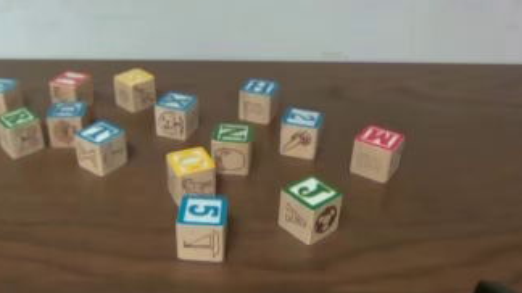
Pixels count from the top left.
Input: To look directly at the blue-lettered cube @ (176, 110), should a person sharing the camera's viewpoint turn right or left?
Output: left
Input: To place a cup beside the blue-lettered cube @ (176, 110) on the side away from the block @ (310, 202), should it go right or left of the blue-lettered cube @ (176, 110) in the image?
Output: left
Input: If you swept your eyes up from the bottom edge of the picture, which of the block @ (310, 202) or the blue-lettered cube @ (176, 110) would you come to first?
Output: the block
